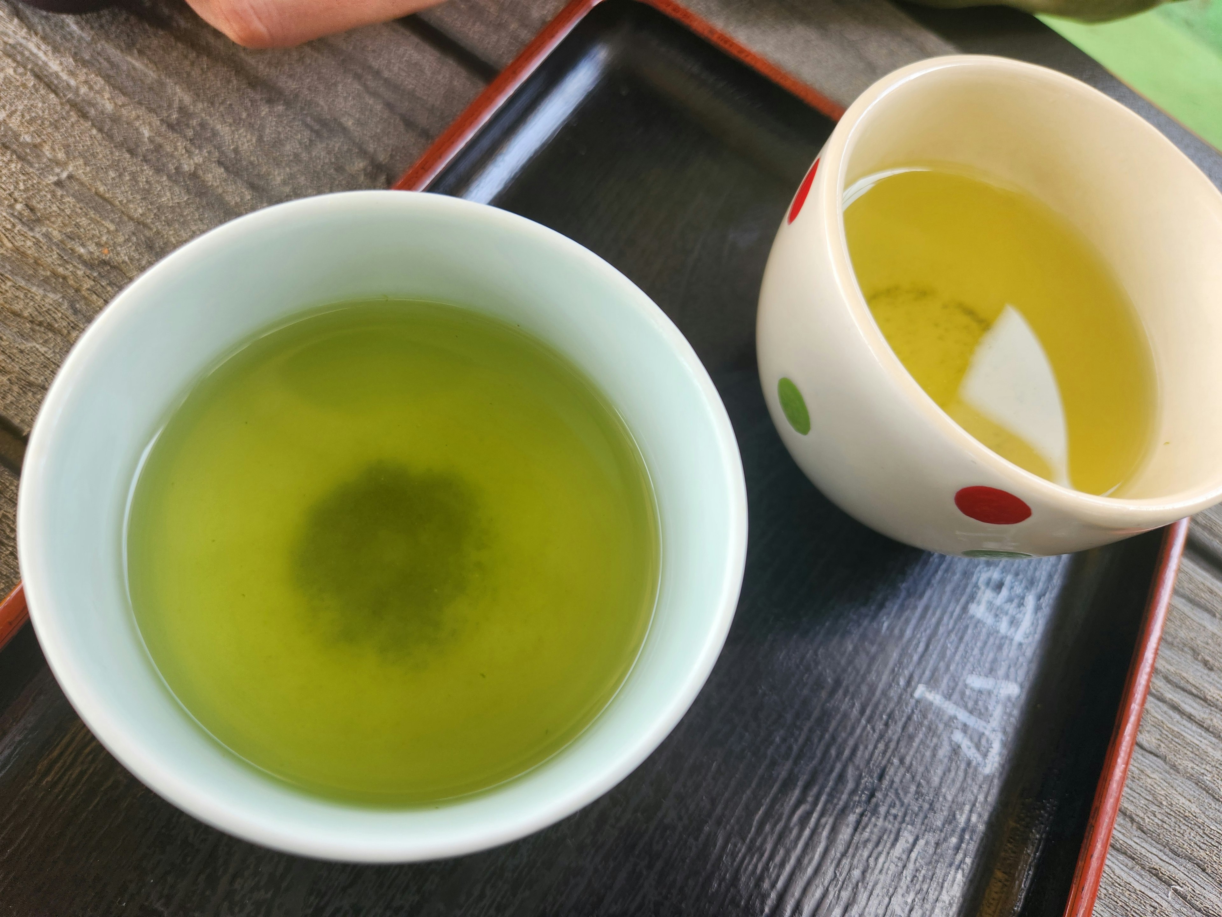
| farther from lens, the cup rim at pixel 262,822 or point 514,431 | Point 514,431. |
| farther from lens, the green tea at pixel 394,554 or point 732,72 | Point 732,72. |
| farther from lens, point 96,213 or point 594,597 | Point 96,213. |
